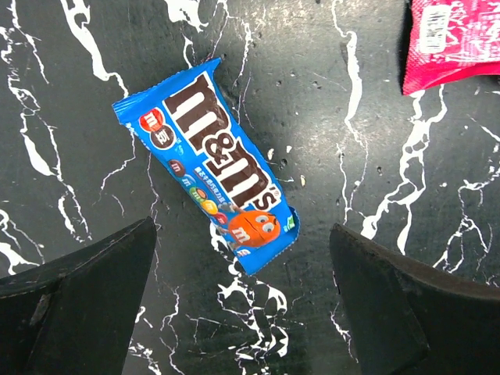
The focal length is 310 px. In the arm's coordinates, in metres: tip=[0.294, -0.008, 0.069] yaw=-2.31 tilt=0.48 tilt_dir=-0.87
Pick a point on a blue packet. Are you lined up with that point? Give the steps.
Blue packet: at (183, 120)
Going straight down, the gripper lands at: (238, 204)
Error right in the image ≈ -0.028 m
Error up in the image ≈ 0.048 m
Image right, in the arm's axes = (cos(yaw), sin(yaw)) = (cos(-2.31), sin(-2.31)) = (-0.674, -0.739)
Image up, in the arm's axes = (-sin(yaw), cos(yaw)) = (0.739, -0.674)
Move = error right * image right + error up * image up = -0.028 * (-0.674, -0.739) + 0.048 * (0.739, -0.674) = (0.054, -0.012) m
Target = tip + move = (0.294, -0.008) + (0.054, -0.012) = (0.348, -0.020) m
Length of the move = sqrt(0.054^2 + (-0.012)^2) = 0.055 m
Lined up (within 0.02 m)? 0.055 >= 0.02, so no
